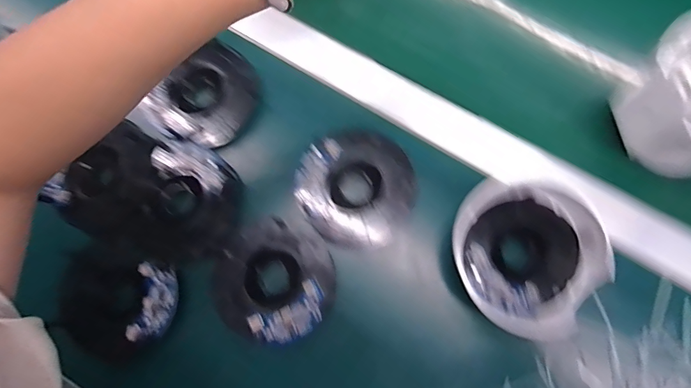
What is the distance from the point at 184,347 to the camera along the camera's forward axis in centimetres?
33.8

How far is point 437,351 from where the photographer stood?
343 millimetres

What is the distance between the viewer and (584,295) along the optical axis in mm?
317

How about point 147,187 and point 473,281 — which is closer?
point 473,281

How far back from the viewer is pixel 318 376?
35.6cm

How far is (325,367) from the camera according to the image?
1.173ft

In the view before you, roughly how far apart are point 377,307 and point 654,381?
232 mm

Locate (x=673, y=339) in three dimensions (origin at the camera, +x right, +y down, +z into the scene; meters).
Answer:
(0.273, 0.121, 0.329)

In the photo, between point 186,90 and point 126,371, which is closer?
point 126,371

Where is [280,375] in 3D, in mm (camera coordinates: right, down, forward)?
(-58, 163, 355)

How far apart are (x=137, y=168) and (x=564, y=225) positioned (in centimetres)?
37.5

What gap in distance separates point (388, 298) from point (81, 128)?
0.270 meters

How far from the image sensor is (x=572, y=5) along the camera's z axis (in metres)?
0.625

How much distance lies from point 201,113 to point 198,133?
19 millimetres

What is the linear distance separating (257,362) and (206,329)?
54 millimetres

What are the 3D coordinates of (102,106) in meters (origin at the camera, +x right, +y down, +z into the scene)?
(-0.124, -0.044, 0.201)

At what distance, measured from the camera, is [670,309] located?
0.334 m

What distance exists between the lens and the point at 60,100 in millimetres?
185

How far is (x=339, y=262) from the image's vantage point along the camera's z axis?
36.5 cm

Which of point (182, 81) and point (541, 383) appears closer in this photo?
point (541, 383)

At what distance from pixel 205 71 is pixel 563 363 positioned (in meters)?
0.406
